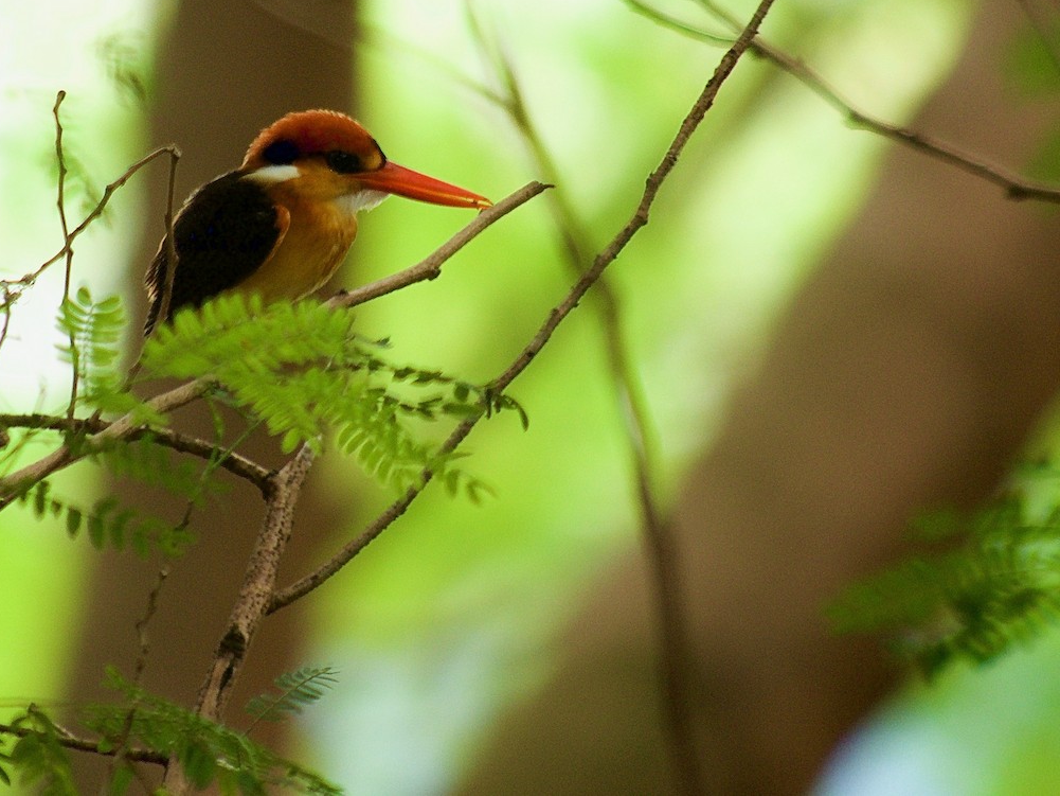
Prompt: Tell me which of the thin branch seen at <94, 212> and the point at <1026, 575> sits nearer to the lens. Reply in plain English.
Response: the thin branch seen at <94, 212>

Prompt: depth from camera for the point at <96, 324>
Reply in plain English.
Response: Roughly 459 mm.

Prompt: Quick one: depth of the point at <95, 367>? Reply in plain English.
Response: Somewhere near 461 mm.

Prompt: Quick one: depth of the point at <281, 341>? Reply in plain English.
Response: I'd estimate 467 mm.

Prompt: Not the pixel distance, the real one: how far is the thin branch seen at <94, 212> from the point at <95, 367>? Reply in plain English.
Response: Estimated: 39 mm.

